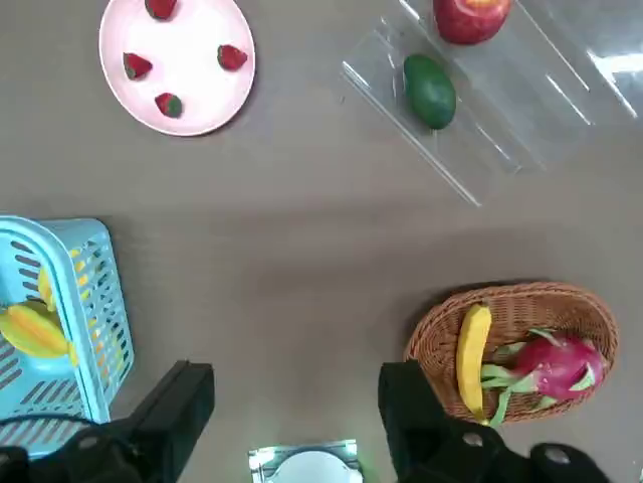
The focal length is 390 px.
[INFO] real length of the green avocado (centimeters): 9.4
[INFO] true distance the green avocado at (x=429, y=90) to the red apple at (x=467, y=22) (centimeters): 9.2
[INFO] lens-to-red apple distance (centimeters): 38.7
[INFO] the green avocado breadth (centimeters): 5.5
